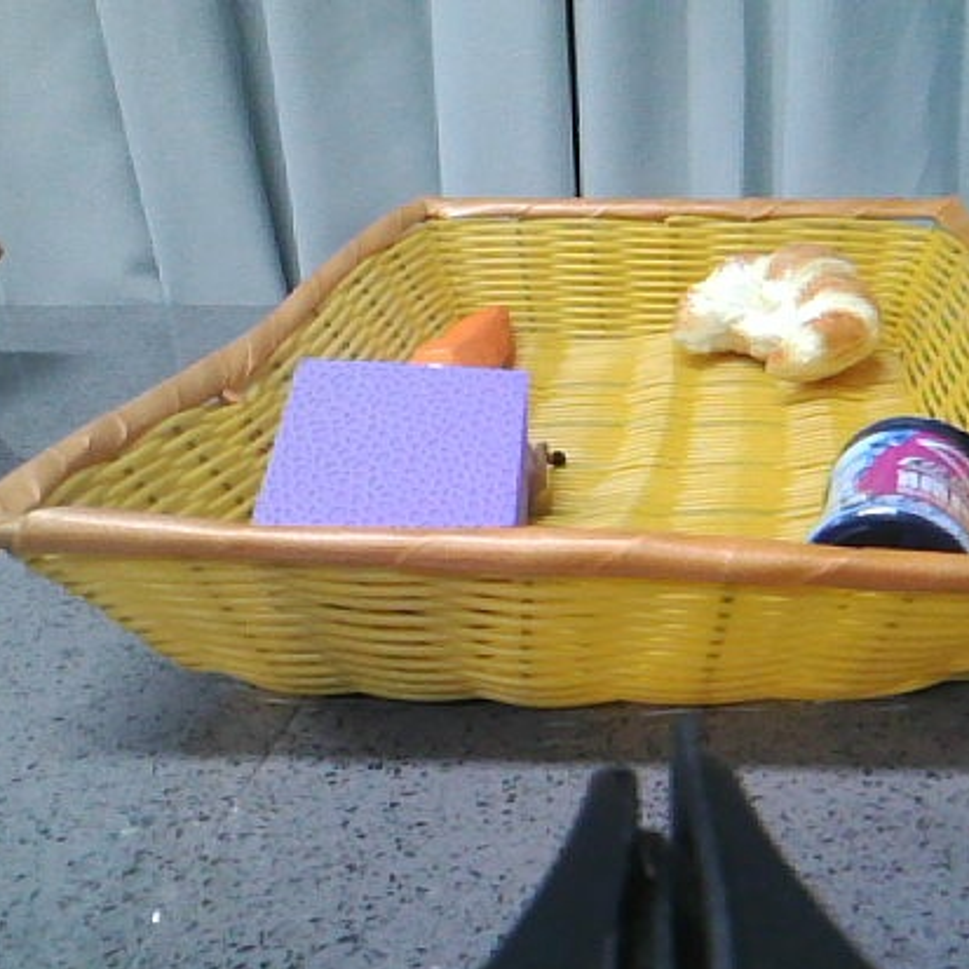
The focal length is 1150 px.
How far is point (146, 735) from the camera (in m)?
0.302
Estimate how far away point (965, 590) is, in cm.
24.8
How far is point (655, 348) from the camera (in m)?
0.579
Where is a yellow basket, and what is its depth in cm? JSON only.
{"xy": [674, 585], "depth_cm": 25.4}
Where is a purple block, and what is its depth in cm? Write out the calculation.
Pixel: (381, 444)
Opposite edges: (274, 441), (525, 446)
Size in pixels = sqrt((525 - 274)^2 + (446 - 441)^2) = 251 px
Physical size ≈ 6.1 cm
Distance from the camera = focal length * physical size / size in pixels = 1150 * 6.1 / 251 = 27.9 cm
